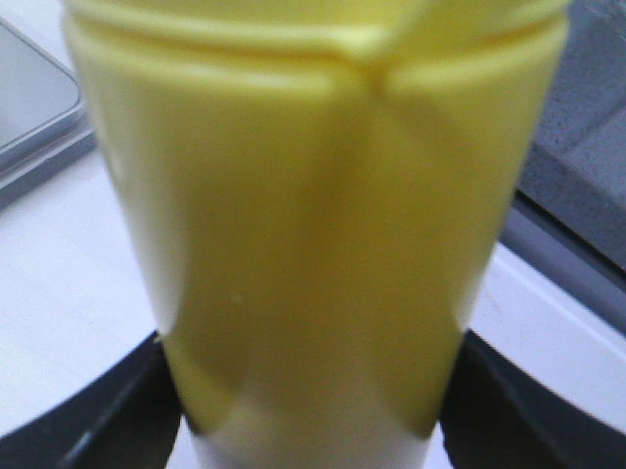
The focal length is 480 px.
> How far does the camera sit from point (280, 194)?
2.4 inches
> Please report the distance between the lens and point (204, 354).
3.1 inches
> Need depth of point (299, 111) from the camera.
2.6 inches
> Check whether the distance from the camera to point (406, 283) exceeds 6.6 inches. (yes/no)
no
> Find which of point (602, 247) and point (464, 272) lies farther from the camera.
point (602, 247)
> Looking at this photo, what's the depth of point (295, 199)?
2.5 inches
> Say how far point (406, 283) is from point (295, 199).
0.9 inches
